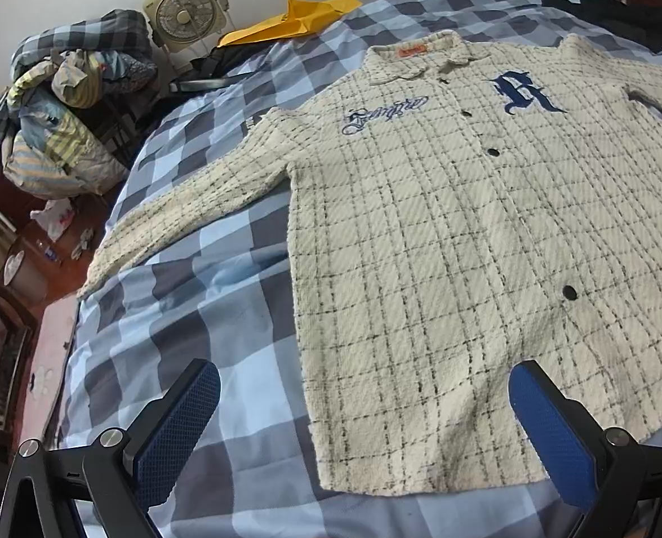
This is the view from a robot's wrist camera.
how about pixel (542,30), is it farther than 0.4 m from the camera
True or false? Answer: true
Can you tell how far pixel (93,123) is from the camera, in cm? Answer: 125.2 cm
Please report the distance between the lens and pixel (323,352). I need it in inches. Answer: 11.7 in
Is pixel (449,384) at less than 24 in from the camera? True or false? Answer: true
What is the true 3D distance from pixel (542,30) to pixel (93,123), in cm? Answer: 175.4 cm
